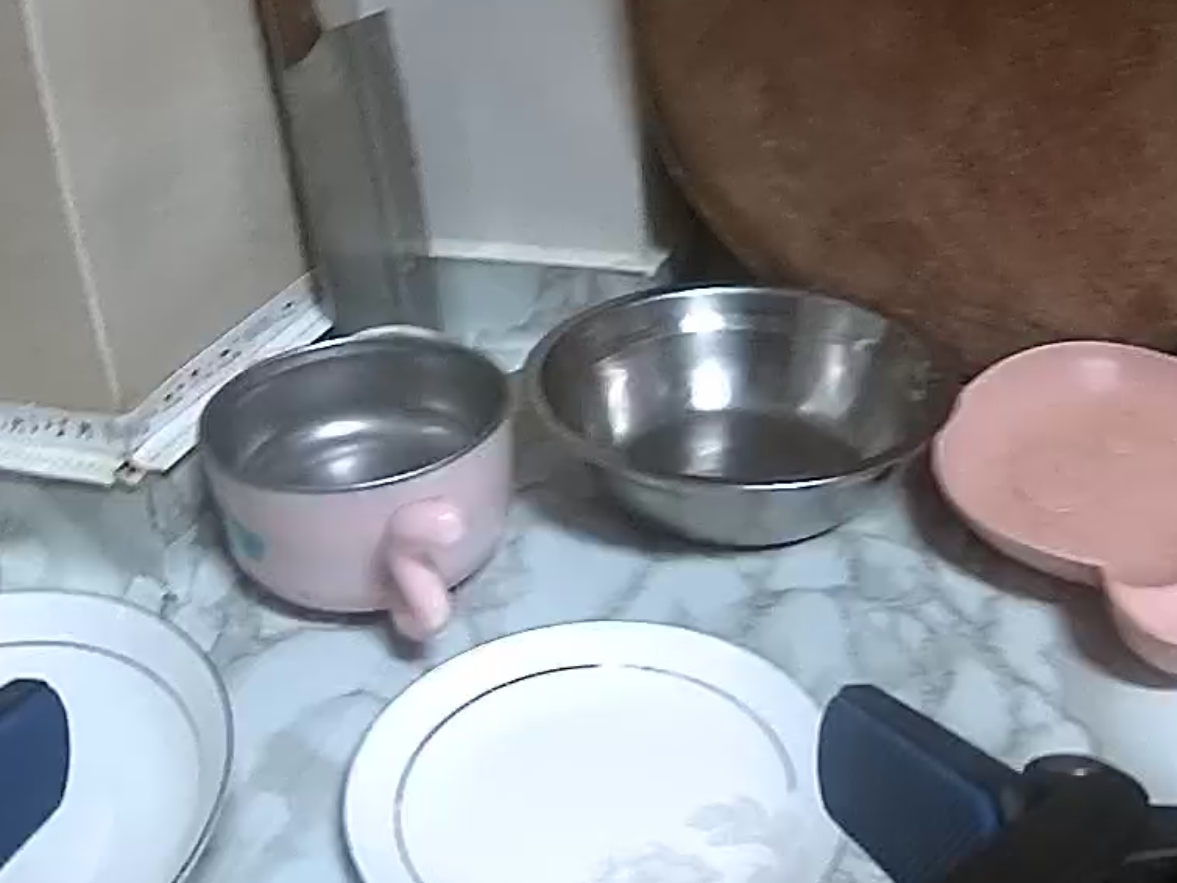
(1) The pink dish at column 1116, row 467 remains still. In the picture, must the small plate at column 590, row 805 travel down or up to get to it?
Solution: up
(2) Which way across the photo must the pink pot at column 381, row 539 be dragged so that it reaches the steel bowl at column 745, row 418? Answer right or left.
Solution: right
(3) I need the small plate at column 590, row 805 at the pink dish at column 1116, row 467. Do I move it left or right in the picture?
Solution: right
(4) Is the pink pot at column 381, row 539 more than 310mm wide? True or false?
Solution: false
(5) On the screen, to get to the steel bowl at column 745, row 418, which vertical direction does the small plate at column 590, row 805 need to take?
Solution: up
